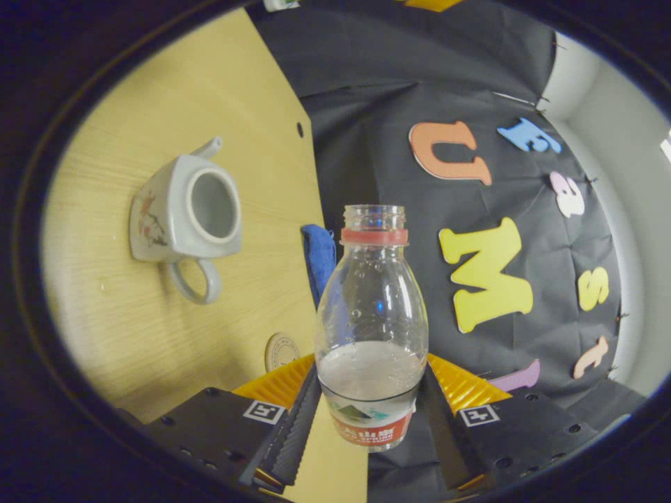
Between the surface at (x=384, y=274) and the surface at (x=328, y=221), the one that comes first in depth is the surface at (x=384, y=274).
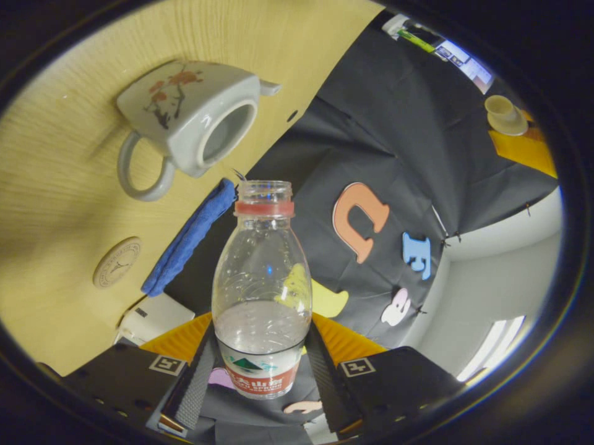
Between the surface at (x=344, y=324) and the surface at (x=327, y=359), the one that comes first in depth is the surface at (x=327, y=359).
